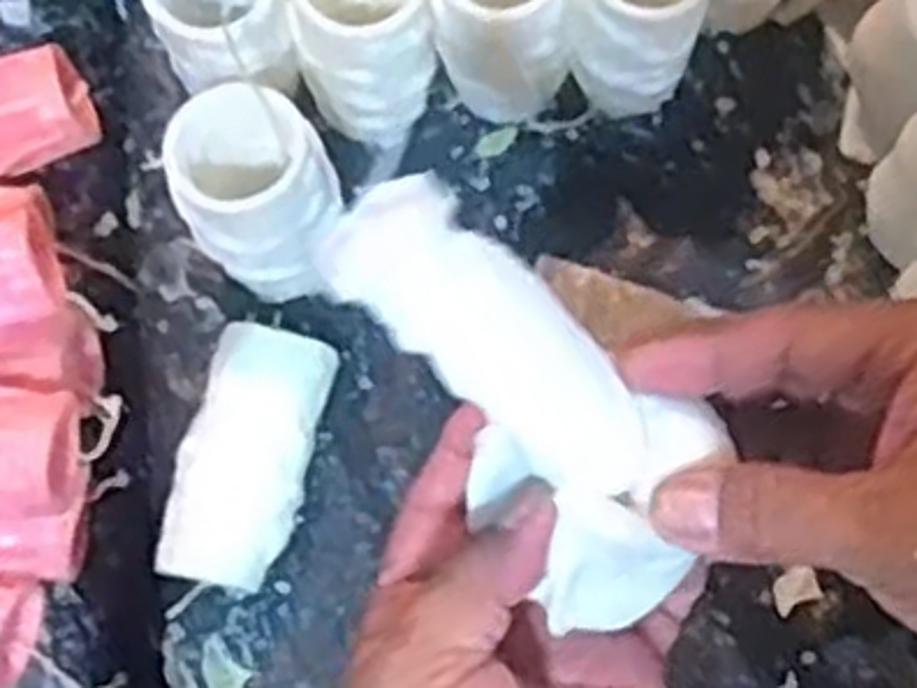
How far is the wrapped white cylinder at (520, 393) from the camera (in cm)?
37.5
